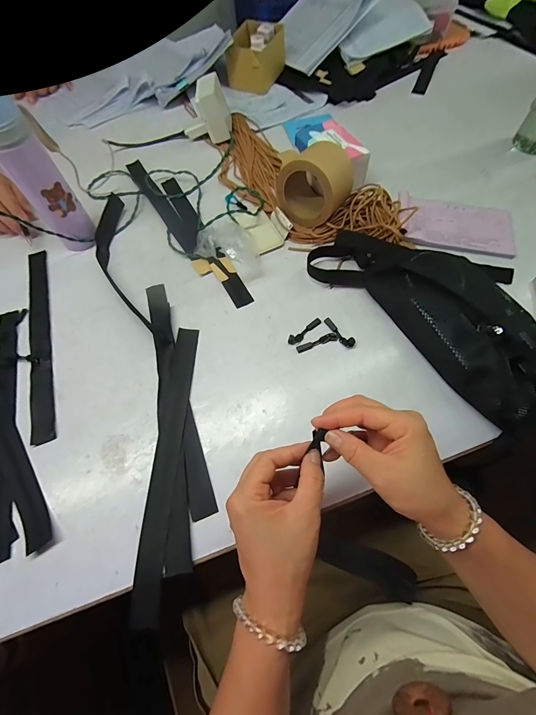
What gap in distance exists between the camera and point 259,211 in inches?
22.47

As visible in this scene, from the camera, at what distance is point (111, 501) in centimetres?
37.2

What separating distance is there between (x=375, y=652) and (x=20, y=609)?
36.4cm

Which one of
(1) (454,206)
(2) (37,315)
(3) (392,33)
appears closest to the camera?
(2) (37,315)

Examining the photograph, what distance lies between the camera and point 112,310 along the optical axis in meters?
0.496

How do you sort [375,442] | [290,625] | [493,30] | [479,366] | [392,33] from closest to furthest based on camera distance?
[290,625]
[375,442]
[479,366]
[392,33]
[493,30]

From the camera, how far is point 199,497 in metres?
0.370

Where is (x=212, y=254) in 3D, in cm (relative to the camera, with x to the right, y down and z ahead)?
(-9.1, -16.9, 51.5)

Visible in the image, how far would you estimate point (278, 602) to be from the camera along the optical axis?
233 mm

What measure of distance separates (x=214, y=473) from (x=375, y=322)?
30.9 cm

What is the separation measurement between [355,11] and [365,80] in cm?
13.5

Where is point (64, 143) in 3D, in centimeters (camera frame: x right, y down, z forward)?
(-45.0, -47.4, 69.5)

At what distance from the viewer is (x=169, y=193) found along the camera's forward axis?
0.621 m

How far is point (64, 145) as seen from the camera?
0.692 m

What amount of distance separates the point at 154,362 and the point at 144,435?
105 millimetres

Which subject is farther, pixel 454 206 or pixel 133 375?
pixel 454 206

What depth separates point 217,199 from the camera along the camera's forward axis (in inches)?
23.60

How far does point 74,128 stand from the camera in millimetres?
719

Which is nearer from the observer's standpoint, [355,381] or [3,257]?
[355,381]

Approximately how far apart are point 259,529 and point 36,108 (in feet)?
3.509

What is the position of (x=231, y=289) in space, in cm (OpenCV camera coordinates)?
(-5.9, -10.9, 50.5)

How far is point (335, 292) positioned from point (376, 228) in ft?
0.477

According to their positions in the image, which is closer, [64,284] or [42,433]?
[42,433]
